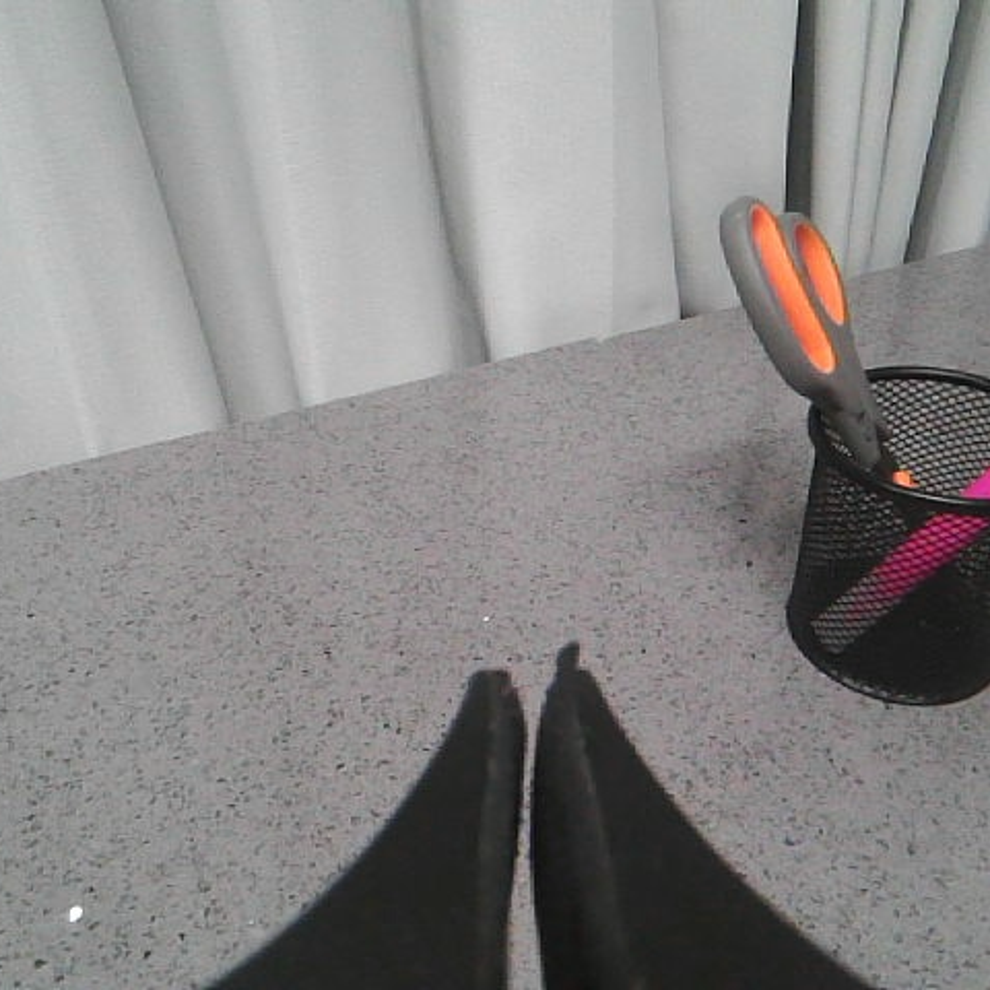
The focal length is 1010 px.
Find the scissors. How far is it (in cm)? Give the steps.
Location: (780, 256)
Opposite edges: (755, 199), (862, 467)
Size in pixels = √((862 − 755)² + (467 − 199)²) = 289 px
True size ≈ 10.0 cm
Depth = focal length × true size / size in pixels = 1010 × 10.0 / 289 = 34.9 cm
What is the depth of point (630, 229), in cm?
58.9
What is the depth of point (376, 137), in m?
0.504
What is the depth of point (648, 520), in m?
0.473
